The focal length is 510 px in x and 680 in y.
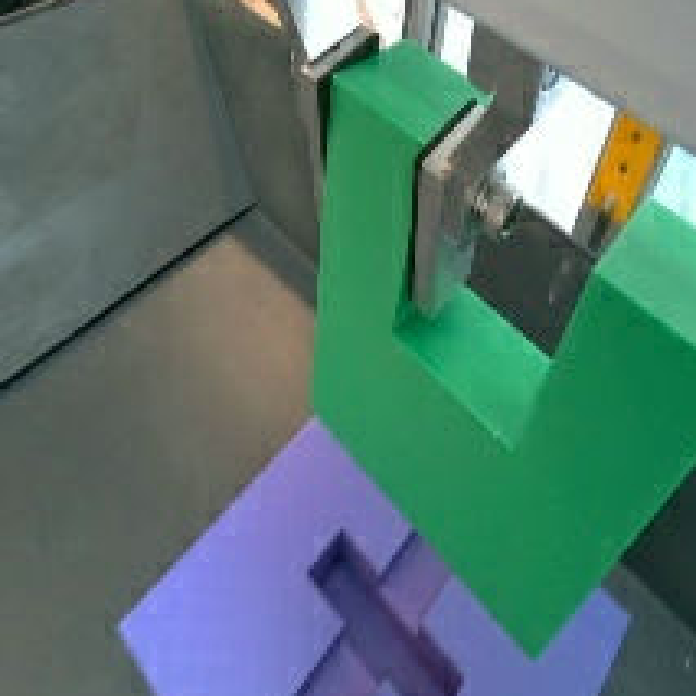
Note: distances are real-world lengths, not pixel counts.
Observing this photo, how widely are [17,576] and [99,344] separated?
0.544ft

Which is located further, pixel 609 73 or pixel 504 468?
pixel 504 468

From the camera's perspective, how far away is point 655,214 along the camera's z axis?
0.358 ft

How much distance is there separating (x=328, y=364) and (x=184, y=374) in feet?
1.051

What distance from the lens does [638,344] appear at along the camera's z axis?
96 millimetres

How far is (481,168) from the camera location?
10.8 cm

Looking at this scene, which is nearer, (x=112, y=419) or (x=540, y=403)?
(x=540, y=403)

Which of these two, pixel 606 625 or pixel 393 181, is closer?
pixel 393 181

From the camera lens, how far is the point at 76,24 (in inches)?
19.26

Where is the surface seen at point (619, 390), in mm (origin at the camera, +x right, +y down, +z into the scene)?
(56, 7, 103)

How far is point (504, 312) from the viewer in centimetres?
41.6

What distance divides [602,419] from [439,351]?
4.9 centimetres

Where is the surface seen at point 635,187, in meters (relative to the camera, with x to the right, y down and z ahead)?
(0.205, -0.086, 0.358)

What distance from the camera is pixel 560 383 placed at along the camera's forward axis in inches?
4.43

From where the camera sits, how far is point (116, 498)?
403 millimetres

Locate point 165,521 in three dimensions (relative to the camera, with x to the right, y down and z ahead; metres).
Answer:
(-0.142, 0.101, 0.396)

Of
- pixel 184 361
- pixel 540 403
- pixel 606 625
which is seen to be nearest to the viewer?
pixel 540 403

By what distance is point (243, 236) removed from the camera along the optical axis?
1.835ft

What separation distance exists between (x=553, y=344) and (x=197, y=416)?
299mm

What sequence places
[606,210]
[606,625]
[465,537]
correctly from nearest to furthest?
[465,537]
[606,625]
[606,210]

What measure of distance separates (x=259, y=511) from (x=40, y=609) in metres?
0.166

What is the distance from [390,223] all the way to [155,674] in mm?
262

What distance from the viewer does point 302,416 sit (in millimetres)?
451
